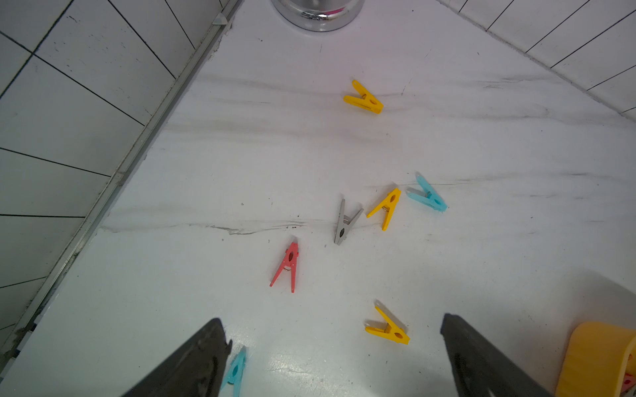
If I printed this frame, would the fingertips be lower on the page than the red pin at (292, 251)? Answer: Yes
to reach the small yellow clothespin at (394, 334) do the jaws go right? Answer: Yes
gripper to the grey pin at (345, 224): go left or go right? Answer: Right
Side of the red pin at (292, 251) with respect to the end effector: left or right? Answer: Left
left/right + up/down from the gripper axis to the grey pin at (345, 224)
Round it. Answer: Right by 3 centimeters, down by 7 centimeters
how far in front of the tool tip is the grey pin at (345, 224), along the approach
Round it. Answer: Approx. 18 centimeters
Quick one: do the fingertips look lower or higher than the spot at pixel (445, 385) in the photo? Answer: Higher
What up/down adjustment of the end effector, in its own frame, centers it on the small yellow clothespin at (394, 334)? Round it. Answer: Down by 18 centimeters
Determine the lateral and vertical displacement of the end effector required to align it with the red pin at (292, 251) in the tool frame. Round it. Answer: Left by 4 centimeters, down by 9 centimeters
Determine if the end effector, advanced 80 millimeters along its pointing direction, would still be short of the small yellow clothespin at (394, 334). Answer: Yes
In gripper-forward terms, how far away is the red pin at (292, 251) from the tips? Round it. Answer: Approx. 16 centimeters
